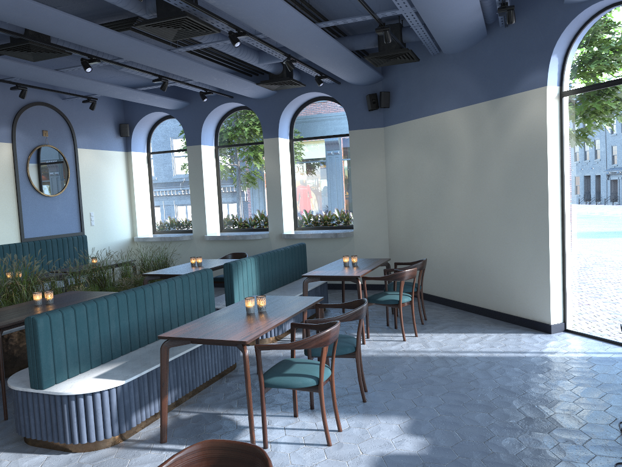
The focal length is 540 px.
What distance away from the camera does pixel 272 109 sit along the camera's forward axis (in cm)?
946

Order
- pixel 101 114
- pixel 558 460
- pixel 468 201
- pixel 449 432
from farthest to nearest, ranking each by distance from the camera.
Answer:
pixel 101 114 > pixel 468 201 > pixel 449 432 > pixel 558 460

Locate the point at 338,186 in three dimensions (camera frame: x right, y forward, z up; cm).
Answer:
(50, 965, 83)

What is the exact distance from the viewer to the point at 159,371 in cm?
412

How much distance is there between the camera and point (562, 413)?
3.89 m

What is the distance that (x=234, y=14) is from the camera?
5.11 m

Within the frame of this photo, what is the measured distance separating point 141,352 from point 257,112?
6.04m

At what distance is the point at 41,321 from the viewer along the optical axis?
362 cm

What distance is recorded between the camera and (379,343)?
5.91 m

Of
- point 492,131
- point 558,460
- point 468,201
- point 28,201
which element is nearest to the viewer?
point 558,460

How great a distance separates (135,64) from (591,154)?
600 cm

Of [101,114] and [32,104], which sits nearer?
[32,104]

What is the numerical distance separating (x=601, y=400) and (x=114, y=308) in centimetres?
382

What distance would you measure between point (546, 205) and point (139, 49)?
488 cm

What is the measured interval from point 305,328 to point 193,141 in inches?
273

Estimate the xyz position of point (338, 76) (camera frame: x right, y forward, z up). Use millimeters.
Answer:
(450, 8971, 2605)

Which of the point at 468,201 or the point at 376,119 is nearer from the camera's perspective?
the point at 468,201

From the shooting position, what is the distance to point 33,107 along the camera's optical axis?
28.4 ft

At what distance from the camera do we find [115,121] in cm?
1039

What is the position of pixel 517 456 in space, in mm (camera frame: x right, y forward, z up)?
(1272, 3312, -1369)

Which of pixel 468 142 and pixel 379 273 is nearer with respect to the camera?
pixel 468 142

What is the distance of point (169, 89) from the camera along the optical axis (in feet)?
33.4

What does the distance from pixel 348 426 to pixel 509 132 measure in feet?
13.3
